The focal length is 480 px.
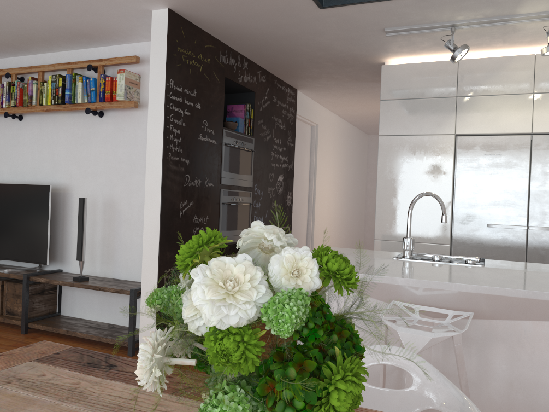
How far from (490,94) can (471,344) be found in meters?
2.40

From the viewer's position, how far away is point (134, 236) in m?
4.12

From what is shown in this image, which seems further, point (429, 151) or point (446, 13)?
point (429, 151)

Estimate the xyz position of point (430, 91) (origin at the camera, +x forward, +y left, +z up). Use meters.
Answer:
(4.08, -1.32, 0.96)

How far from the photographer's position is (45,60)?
179 inches

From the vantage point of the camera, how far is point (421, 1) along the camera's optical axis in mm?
3051

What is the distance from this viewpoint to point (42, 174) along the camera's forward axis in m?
4.55

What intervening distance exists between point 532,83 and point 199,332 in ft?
12.9

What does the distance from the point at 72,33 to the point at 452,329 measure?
3619 millimetres

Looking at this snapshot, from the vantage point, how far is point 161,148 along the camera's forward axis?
132 inches

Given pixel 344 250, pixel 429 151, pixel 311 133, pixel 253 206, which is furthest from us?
pixel 311 133

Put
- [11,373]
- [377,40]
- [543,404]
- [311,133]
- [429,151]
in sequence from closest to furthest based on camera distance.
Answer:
[11,373] < [543,404] < [377,40] < [429,151] < [311,133]

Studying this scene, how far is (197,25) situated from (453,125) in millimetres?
2203

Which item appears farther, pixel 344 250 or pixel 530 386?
pixel 344 250

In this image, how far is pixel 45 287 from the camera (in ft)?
14.3

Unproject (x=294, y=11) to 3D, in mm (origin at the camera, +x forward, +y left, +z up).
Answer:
(3304, -134, 1324)

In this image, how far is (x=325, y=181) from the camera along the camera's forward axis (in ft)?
22.1

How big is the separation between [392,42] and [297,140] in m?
2.24

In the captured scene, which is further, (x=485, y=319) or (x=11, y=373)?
(x=485, y=319)

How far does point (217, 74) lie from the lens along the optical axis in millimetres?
3955

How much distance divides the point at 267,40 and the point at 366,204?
5481 millimetres

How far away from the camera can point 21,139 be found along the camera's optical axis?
4.67 m

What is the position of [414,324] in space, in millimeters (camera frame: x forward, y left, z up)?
(2115, -613, -516)
